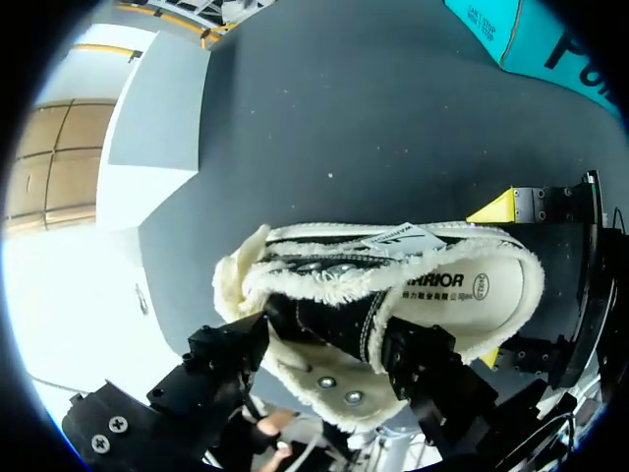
Q: Less than 20 cm from the camera: is that where the black tongue at <330, 317> is?
A: yes
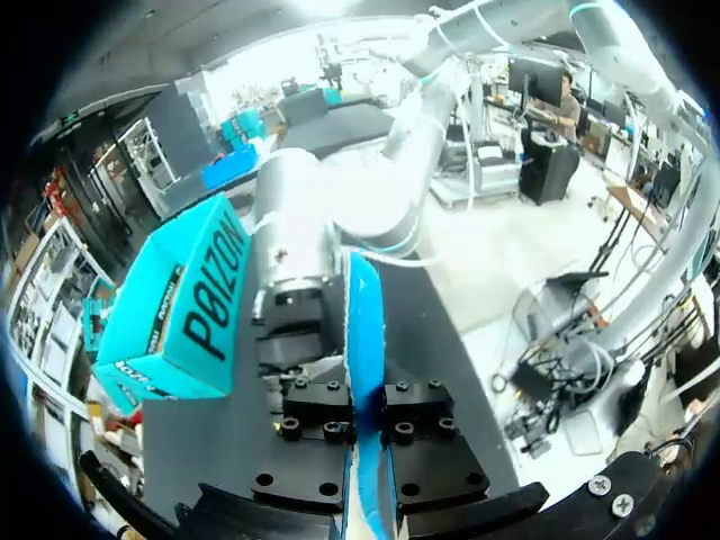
Q: Less than 6 cm from the camera: is that where the insole at <363, 326> is?
A: no
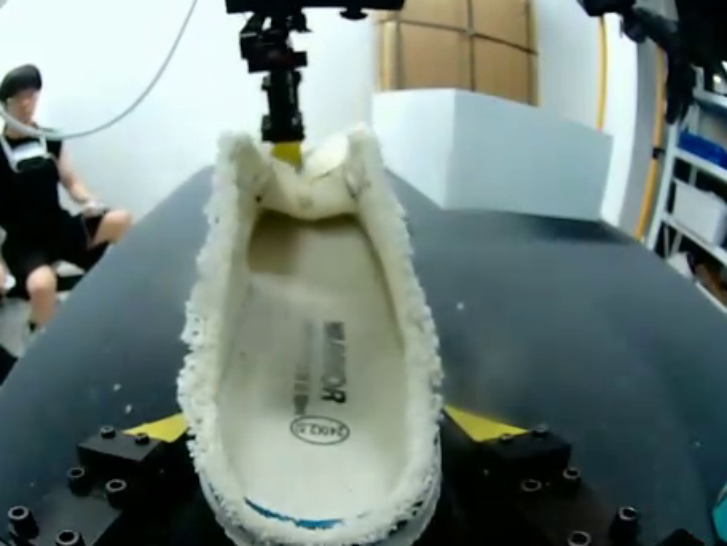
Q: Less than 200 cm from the camera: is that where the spot at pixel <90, 176> is?
A: yes
